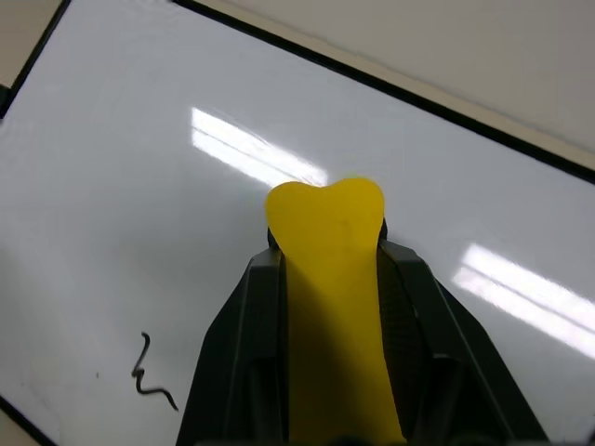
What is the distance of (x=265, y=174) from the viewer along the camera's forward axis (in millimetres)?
132

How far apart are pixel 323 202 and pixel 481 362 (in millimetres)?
53

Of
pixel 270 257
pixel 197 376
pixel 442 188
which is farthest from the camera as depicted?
pixel 442 188

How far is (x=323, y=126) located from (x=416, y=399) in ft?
0.30

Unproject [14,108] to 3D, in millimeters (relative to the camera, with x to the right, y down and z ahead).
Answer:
(-123, -51, 160)

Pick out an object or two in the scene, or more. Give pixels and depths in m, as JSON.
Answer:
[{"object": "small oblong foam eraser", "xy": [337, 307], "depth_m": 0.090}]

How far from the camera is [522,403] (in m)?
0.06

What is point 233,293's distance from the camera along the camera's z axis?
0.07 m

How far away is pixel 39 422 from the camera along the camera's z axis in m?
0.14

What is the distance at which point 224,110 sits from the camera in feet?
0.45

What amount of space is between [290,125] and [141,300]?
0.09 meters

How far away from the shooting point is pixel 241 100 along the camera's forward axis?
13.8 cm

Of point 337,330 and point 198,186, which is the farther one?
point 198,186

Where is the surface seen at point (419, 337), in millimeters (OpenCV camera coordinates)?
(23, 21, 66)

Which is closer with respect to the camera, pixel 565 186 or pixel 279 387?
pixel 279 387

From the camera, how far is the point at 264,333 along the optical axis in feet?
0.22

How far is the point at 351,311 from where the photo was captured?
0.09m

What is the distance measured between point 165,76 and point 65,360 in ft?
0.39
